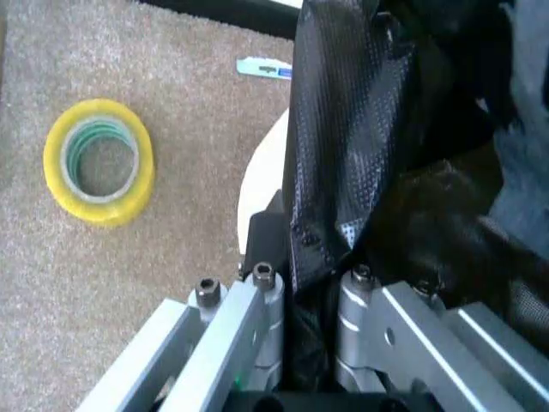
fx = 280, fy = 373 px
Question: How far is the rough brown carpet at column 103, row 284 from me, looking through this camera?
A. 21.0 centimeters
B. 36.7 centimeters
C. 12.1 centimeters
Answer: B

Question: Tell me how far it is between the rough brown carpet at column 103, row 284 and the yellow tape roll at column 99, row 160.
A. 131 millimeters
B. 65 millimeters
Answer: A

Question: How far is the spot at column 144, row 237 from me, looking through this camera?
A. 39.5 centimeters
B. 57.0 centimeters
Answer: A

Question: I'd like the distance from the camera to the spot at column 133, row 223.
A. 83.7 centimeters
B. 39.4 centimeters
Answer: B

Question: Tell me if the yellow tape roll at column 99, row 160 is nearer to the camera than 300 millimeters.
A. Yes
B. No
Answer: B

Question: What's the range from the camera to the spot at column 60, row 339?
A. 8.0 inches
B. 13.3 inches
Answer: B

